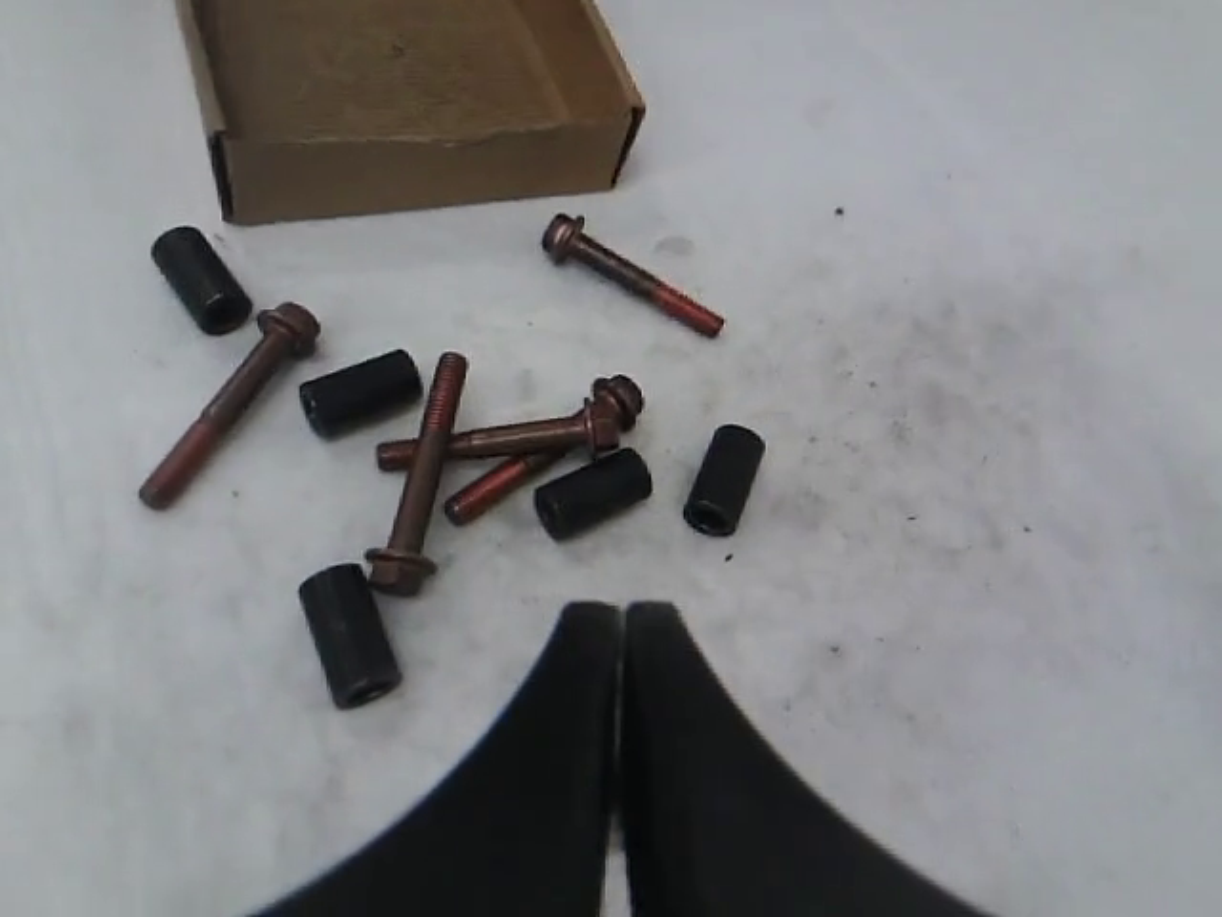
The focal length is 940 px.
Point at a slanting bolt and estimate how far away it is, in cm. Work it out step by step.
Position in the image: (228, 404)
Opposite edges: (139, 494), (306, 310)
Apparent span = √((306 - 139)² + (494 - 310)²) = 248 px
True span ≈ 7.3 cm
Distance = focal length × true span / apparent span = 940 × 7.3 / 248 = 27.7 cm
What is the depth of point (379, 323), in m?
0.319
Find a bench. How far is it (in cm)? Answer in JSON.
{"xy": [993, 381], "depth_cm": 36.1}
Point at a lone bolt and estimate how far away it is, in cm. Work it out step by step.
Position in the image: (631, 274)
Opposite edges: (548, 225), (705, 337)
Apparent span = √((705 - 548)² + (337 - 225)²) = 193 px
True span ≈ 7.0 cm
Distance = focal length × true span / apparent span = 940 × 7.0 / 193 = 34.1 cm
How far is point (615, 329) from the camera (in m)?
0.338
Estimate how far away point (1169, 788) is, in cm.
27.9
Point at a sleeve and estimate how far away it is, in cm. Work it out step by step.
Position in the image: (346, 635)
Opposite edges: (326, 570), (371, 700)
Apparent span = √((371 - 326)² + (700 - 570)²) = 138 px
True span ≈ 3.6 cm
Distance = focal length × true span / apparent span = 940 × 3.6 / 138 = 24.5 cm
